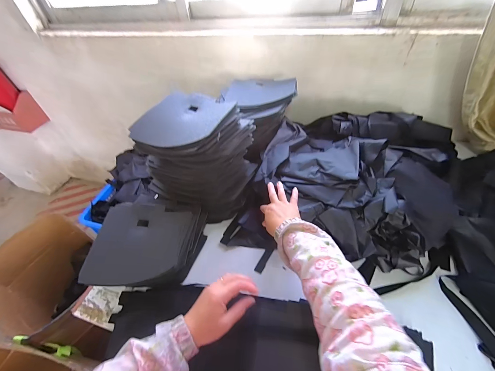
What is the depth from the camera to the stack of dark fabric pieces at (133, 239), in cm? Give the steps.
Opposite edges: (92, 244), (203, 244)
Actual size parallel to the image plane ≈ 28.0 cm
Size in pixels = 203 - 92 = 111 px
Focal length ≈ 230 px
Depth = focal length · actual size / size in pixels = 230 · 28.0 / 111 = 58.0 cm
